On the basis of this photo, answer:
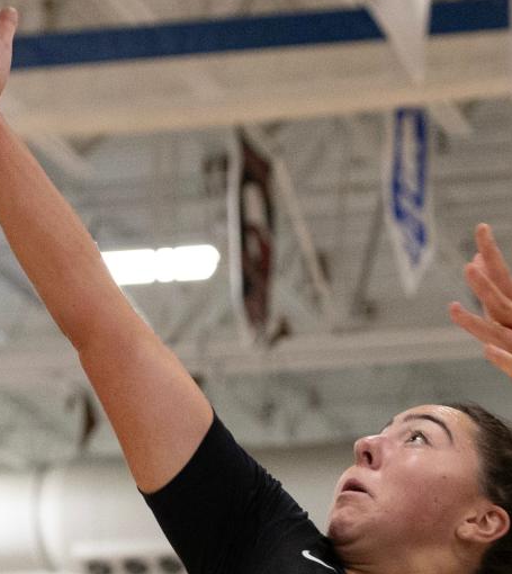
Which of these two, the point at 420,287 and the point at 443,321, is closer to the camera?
the point at 443,321

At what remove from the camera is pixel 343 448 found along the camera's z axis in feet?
70.0

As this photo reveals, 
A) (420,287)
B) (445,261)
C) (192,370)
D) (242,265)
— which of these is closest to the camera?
(242,265)

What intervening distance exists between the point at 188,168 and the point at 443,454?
21.8 m

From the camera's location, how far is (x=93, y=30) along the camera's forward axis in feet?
48.5

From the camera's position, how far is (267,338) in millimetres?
20858

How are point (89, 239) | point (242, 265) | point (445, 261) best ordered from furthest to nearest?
point (445, 261) > point (242, 265) > point (89, 239)

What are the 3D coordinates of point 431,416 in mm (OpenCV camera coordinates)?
(206, 153, 4222)

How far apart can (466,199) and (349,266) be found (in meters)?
3.19

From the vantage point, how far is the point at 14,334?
31.7 metres

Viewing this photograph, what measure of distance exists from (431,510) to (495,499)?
0.13 metres

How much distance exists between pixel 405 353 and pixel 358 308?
1.53 metres

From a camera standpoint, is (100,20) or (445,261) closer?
(100,20)

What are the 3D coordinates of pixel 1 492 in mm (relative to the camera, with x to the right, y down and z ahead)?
(-1576, 1273, 22311)

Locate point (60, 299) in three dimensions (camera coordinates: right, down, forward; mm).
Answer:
(-210, 14, 3861)

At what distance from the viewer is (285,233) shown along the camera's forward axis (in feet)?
88.8

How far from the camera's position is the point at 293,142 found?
78.6 ft

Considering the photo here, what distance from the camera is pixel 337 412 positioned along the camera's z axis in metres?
35.8

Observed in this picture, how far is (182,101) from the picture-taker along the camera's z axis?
14.6 metres

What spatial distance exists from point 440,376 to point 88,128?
19.1 m

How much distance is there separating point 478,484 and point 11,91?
1071 cm

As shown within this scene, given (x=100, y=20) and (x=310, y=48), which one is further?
(x=100, y=20)

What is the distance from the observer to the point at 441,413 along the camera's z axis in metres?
4.22
